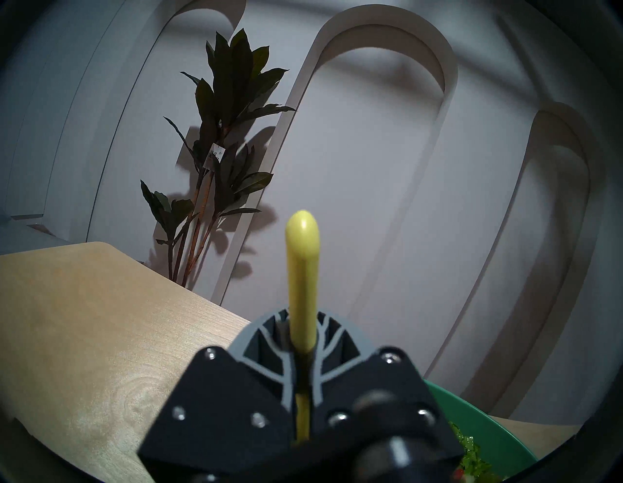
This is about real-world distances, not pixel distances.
pixel [431, 340] ↔ pixel [399, 358] distance	1.41m
pixel [399, 358] vs pixel [234, 226] nearer camera	pixel [399, 358]
pixel [423, 136] / pixel [91, 287] distance	1.56m
camera-nearest of pixel [423, 136] and pixel [119, 187]	pixel [423, 136]
pixel [91, 287]-to-pixel [431, 340] depth gap	0.97m
depth at pixel [77, 183]	1.44m
